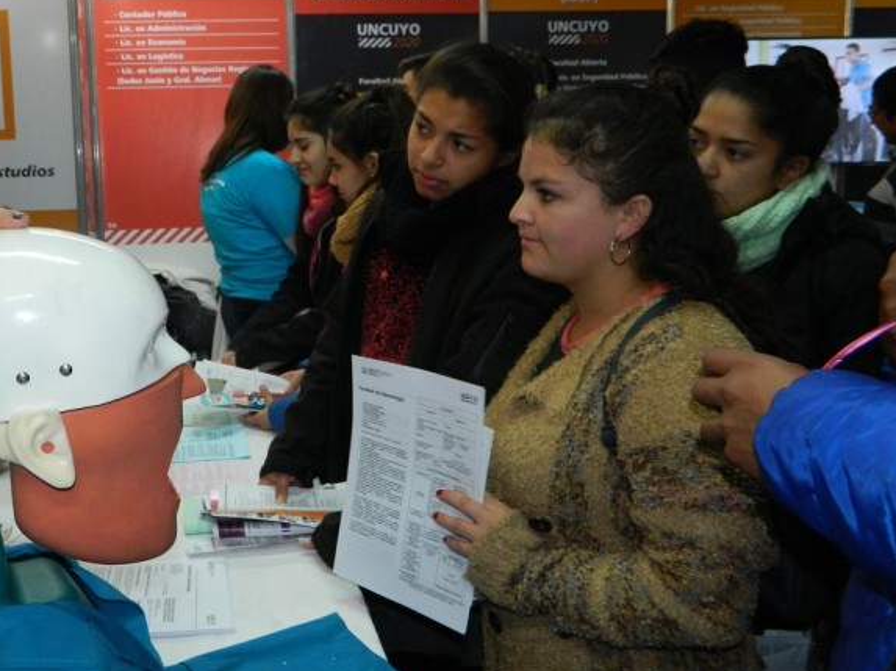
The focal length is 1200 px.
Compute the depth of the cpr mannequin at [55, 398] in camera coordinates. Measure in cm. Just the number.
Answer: 90
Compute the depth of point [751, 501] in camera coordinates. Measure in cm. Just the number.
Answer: 109
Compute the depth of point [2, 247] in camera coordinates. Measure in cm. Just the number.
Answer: 90
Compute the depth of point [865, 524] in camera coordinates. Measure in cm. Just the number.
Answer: 87
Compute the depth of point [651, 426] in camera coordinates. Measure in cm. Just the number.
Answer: 111
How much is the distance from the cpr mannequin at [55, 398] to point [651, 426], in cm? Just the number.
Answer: 56
